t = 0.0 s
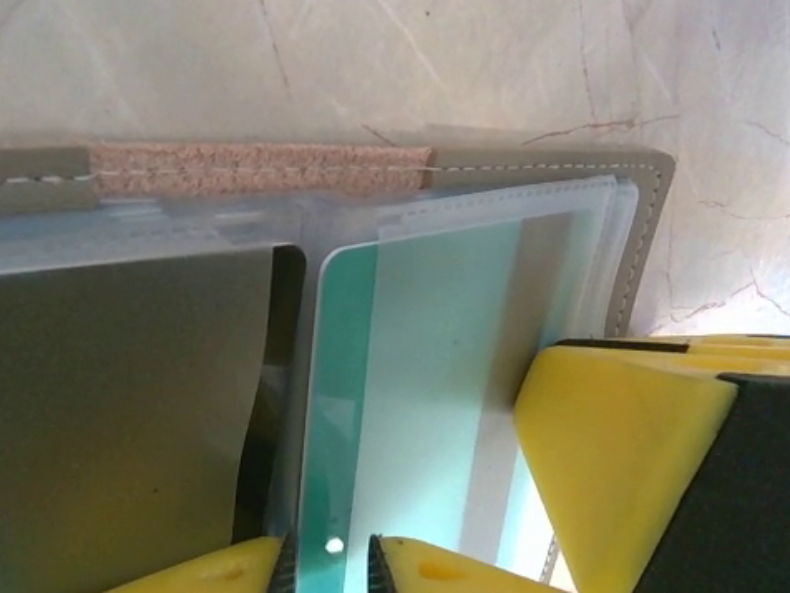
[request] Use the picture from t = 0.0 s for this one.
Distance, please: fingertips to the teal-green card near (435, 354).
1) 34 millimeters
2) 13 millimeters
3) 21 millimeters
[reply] 1
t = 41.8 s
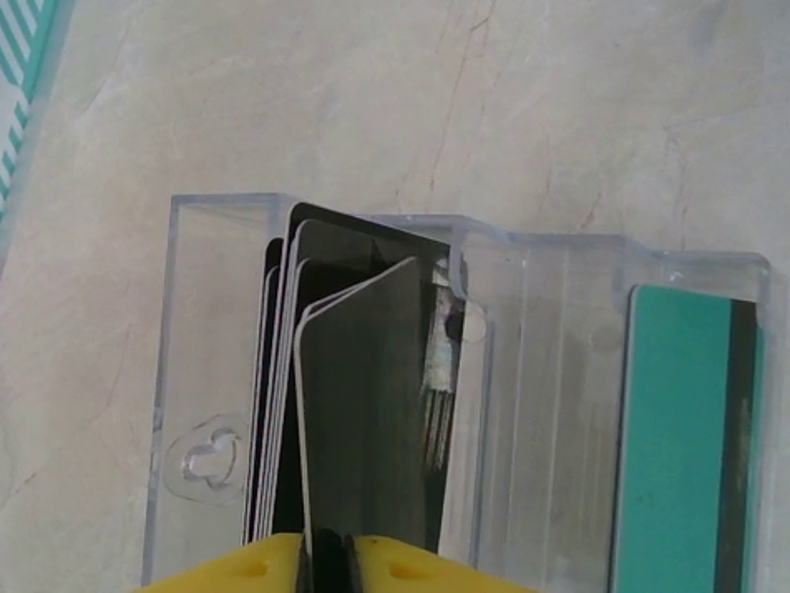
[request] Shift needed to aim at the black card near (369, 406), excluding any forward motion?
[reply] right 6 millimeters, up 14 millimeters
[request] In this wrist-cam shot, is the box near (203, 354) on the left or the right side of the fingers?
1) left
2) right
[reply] 1
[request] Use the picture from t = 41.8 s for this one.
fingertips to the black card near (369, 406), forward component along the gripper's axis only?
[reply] 21 millimeters
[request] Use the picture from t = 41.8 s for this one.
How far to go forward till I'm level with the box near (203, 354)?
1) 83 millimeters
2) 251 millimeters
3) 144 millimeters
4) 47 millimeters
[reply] 3
